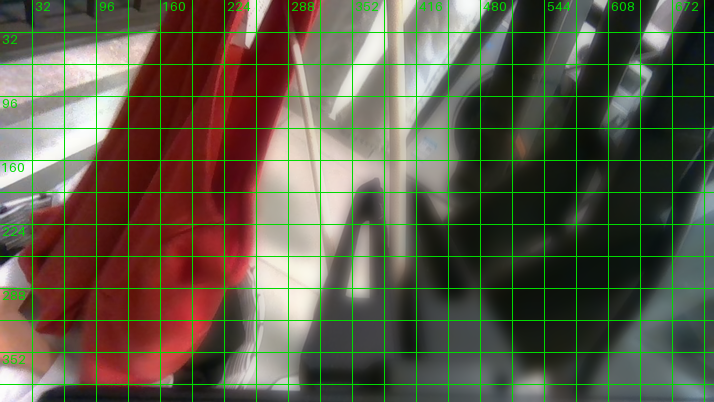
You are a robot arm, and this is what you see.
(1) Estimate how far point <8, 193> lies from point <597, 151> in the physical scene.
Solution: approx. 39.5 in
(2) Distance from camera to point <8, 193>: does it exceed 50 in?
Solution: no
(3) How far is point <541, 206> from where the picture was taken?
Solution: approx. 7.6 in
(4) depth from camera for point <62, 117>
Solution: approx. 29.4 in
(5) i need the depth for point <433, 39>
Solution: approx. 25.1 in
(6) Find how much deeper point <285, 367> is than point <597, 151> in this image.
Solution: approx. 26.4 in
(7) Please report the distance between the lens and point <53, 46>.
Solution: approx. 28.2 in
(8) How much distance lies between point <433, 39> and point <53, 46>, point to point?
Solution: approx. 29.8 in
